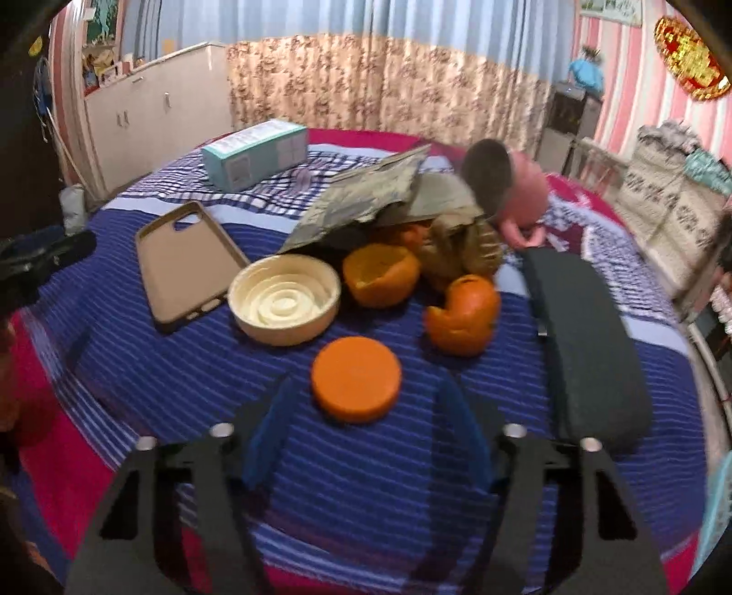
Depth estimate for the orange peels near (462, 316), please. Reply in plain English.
Around 126 mm.
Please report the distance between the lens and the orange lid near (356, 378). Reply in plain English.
Maybe 117 mm.
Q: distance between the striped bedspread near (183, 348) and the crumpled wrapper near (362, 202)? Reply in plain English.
About 130 mm, straight-line.
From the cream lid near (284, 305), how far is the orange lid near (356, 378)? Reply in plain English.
Straight line: 65 mm.
